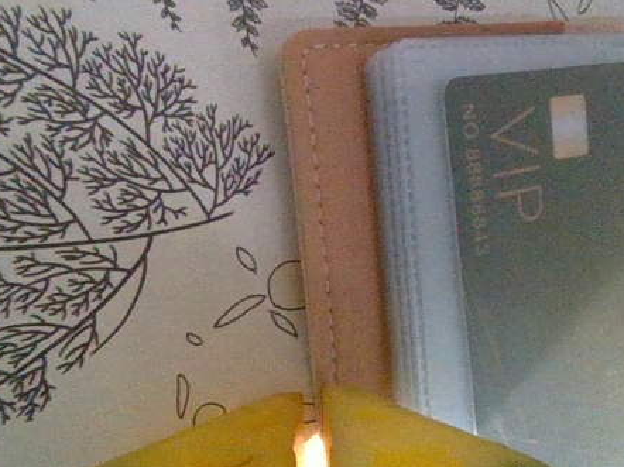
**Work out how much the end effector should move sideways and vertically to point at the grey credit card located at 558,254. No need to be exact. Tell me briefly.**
Translate 4 centimetres right and 2 centimetres up.

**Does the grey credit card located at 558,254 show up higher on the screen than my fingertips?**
Yes.

